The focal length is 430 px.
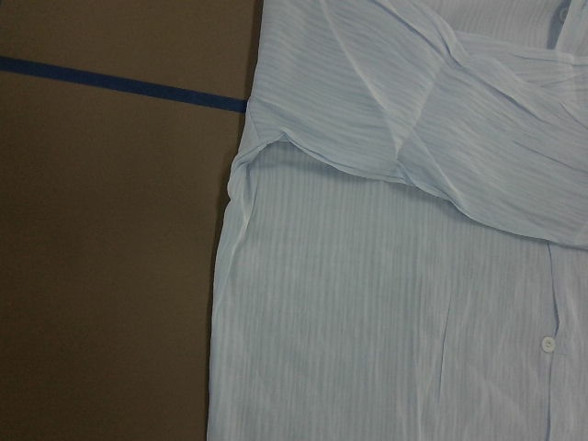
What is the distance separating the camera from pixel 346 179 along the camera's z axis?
0.32 meters

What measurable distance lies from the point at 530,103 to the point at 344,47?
0.17 m

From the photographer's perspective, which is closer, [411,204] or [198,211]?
[198,211]

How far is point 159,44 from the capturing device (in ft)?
1.01

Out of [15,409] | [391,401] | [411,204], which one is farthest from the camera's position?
[411,204]

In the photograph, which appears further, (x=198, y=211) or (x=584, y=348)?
(x=584, y=348)

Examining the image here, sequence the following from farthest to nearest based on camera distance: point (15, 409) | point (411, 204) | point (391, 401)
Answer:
point (411, 204), point (391, 401), point (15, 409)

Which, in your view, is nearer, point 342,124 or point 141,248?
point 141,248

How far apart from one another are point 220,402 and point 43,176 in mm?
190

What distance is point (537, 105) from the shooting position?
36.4 cm

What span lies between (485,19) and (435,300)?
0.24 m

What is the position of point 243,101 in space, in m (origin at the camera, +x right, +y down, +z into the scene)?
(-0.037, -0.090, 0.316)

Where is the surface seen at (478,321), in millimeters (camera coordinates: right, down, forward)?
(143, 76, 332)

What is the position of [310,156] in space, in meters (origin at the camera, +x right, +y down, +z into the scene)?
(0.012, -0.050, 0.320)

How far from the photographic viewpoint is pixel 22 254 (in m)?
0.28

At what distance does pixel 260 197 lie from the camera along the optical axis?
0.31m

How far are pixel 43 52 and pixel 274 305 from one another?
235 mm

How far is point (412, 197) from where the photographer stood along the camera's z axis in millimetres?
333

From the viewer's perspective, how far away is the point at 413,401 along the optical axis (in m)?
0.31

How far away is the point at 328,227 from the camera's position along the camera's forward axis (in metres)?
0.32

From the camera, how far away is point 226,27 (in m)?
0.32

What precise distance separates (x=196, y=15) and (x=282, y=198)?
0.15m

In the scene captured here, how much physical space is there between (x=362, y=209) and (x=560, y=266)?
0.18m
